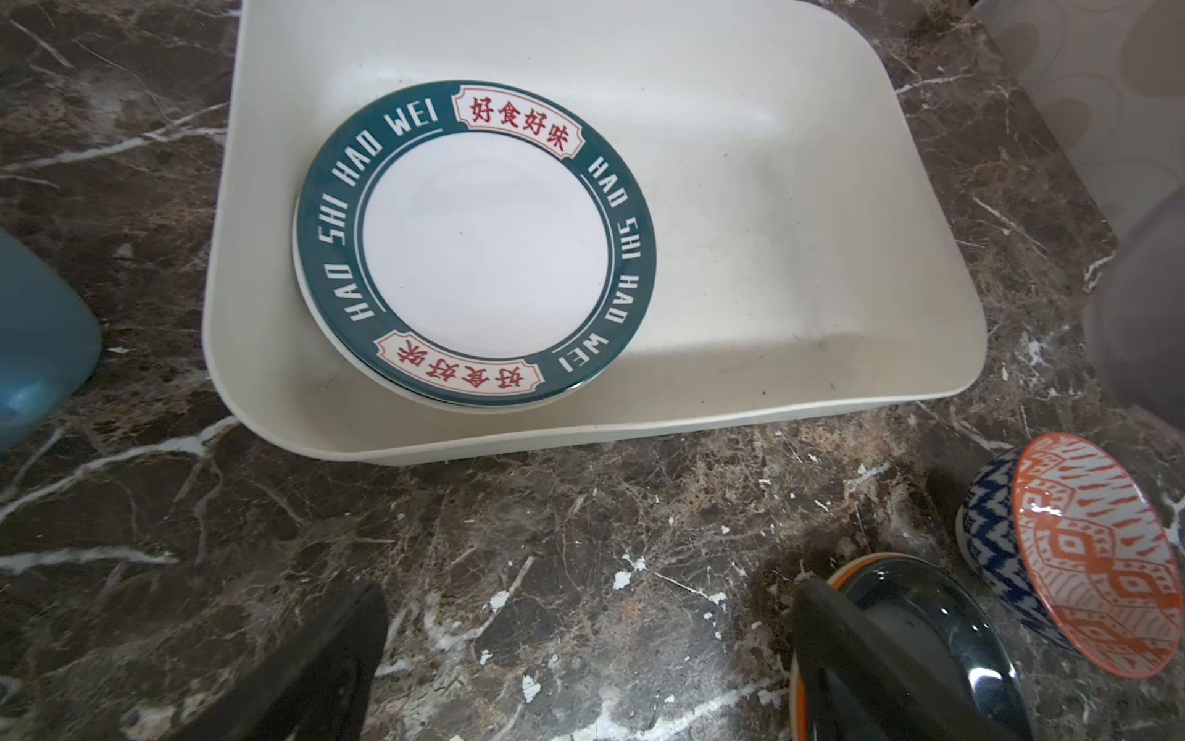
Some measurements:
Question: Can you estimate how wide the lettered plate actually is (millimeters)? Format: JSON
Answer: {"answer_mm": 180}

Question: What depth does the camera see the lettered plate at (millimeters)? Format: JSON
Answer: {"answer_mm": 229}

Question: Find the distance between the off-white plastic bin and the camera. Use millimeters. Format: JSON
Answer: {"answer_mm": 301}

